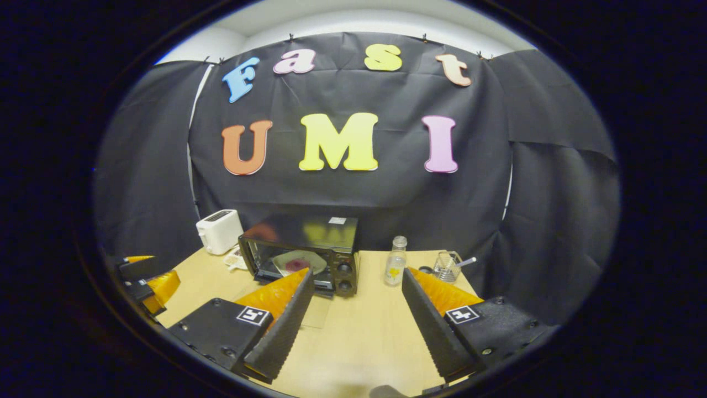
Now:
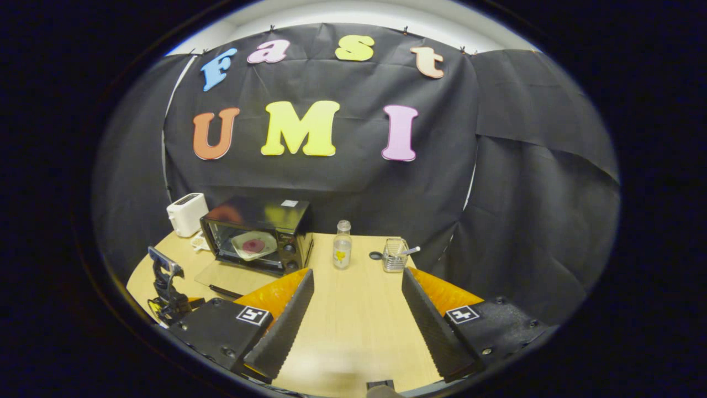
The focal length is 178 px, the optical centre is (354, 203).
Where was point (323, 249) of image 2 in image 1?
[373, 266]
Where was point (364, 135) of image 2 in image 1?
[405, 147]
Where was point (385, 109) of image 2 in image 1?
[424, 120]
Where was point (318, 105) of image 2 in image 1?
[356, 118]
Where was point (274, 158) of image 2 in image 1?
[314, 174]
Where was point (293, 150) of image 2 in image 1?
[333, 165]
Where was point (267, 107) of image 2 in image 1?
[302, 120]
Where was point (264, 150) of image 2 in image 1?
[302, 165]
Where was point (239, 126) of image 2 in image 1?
[273, 140]
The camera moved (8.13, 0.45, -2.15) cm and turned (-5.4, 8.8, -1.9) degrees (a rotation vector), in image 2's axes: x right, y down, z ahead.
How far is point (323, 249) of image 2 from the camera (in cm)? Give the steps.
In image 1: (373, 266)
Lens distortion: too large to triangulate
Depth ≈ 65.7 cm
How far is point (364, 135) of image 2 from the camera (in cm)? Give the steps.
In image 1: (405, 147)
Lens distortion: too large to triangulate
Depth ≈ 74.3 cm
